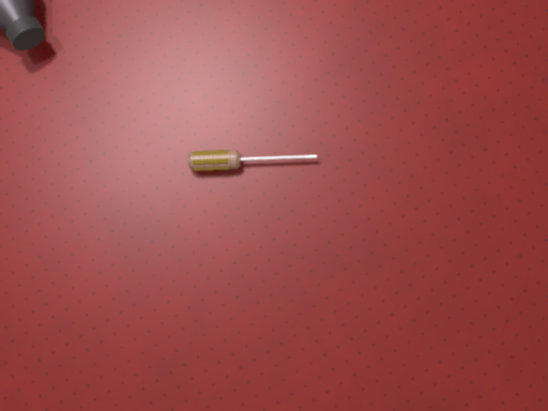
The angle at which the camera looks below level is 79 deg.
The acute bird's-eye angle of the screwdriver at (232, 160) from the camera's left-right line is 1 deg.
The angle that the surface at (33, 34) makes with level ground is 90 deg.
